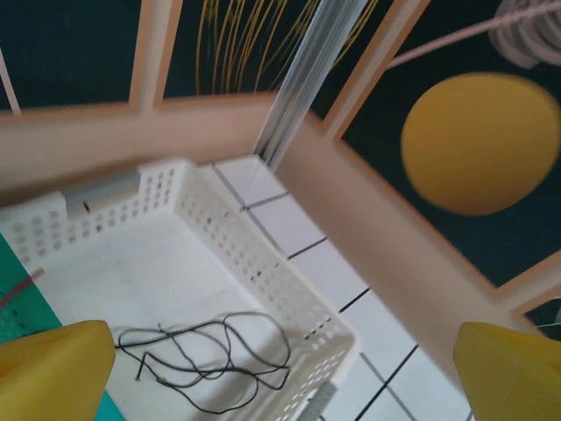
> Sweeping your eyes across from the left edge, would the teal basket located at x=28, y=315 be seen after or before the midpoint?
before
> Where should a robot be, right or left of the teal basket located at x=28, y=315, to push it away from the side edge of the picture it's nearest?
left
